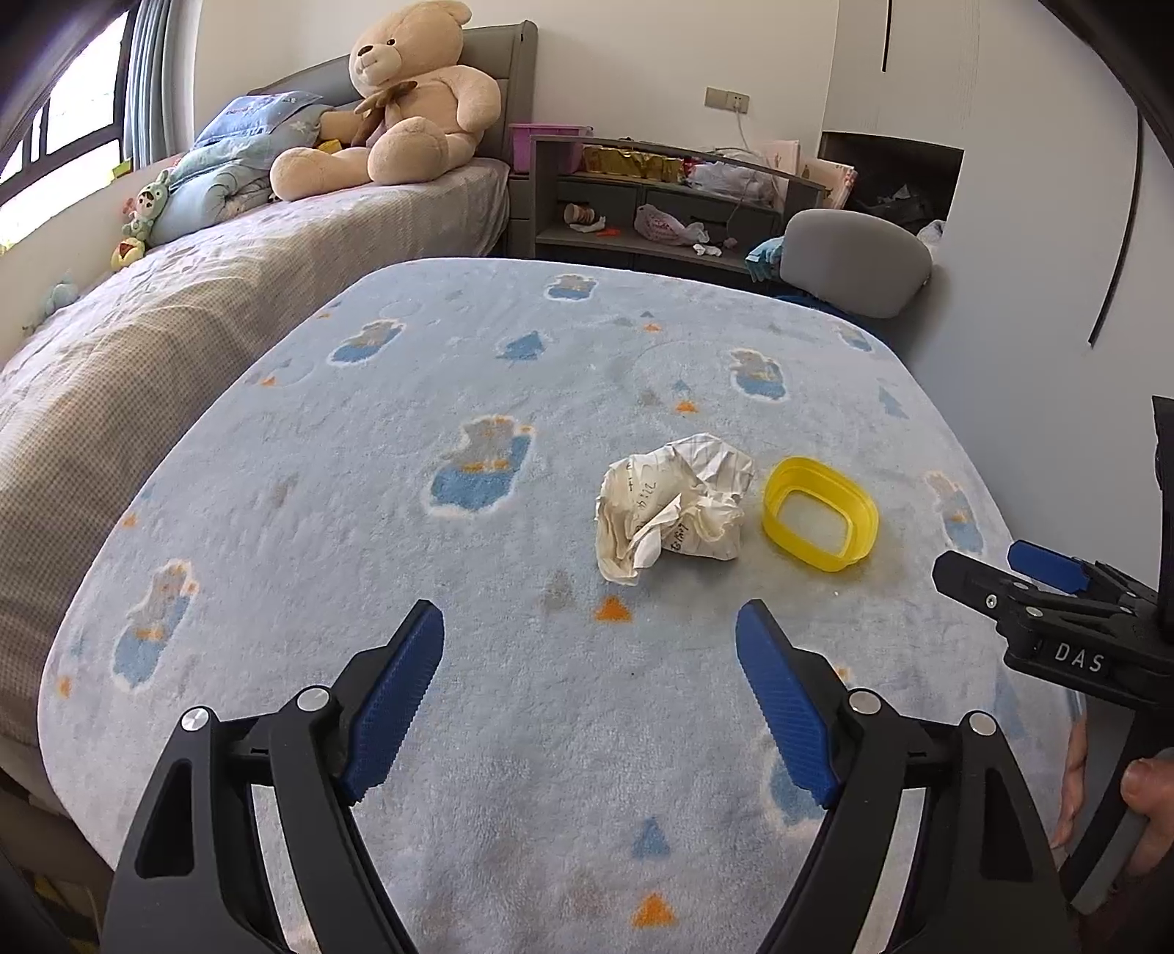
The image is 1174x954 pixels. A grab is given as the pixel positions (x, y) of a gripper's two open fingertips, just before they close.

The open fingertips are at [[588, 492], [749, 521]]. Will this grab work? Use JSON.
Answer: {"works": true}

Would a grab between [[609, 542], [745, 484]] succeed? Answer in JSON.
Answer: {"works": false, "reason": "slips"}

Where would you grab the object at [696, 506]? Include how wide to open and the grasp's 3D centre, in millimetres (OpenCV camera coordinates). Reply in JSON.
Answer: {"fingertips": [[588, 499], [750, 534]], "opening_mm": 84, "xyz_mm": [40, 8, 221]}

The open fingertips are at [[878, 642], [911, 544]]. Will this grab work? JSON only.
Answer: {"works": false, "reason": "misses"}

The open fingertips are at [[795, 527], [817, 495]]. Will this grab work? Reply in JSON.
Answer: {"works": false, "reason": "misses"}

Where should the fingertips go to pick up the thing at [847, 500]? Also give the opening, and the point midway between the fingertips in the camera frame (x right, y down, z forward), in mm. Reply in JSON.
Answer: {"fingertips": [[751, 481], [878, 553]], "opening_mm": 90, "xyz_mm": [132, 9, 240]}

